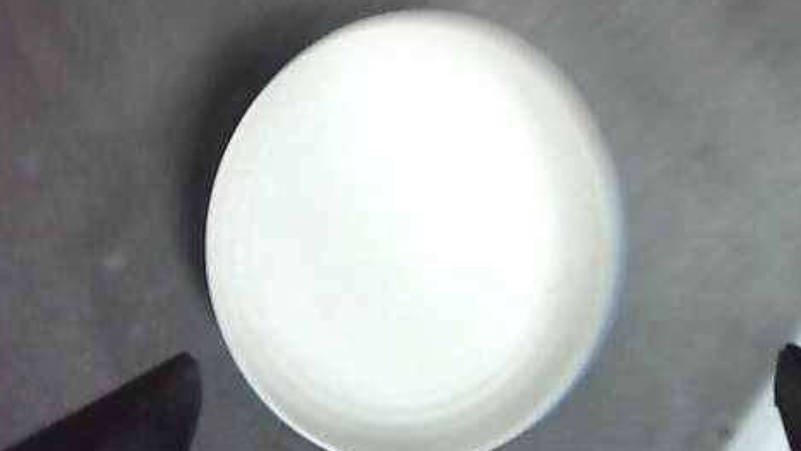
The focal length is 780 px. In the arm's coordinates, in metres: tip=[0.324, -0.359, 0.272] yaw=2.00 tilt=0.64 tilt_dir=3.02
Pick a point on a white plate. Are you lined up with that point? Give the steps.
White plate: at (415, 235)
Where the gripper would land, going straight down: (298, 340)
Offset right in the image ~ 0.053 m
Offset up in the image ~ 0.048 m
Image right, in the arm's axes = (cos(yaw), sin(yaw)) = (cos(2.00), sin(2.00)) = (-0.416, 0.909)
Image up, in the arm's axes = (-sin(yaw), cos(yaw)) = (-0.909, -0.416)
Move = offset right * image right + offset up * image up = 0.053 * (-0.416, 0.909) + 0.048 * (-0.909, -0.416) = (-0.066, 0.028) m
Target = tip + move = (0.324, -0.359) + (-0.066, 0.028) = (0.258, -0.331) m
Length of the move = sqrt((-0.066)**2 + 0.028**2) = 0.072 m
Lined up (within 0.02 m)? 0.072 >= 0.02, so no
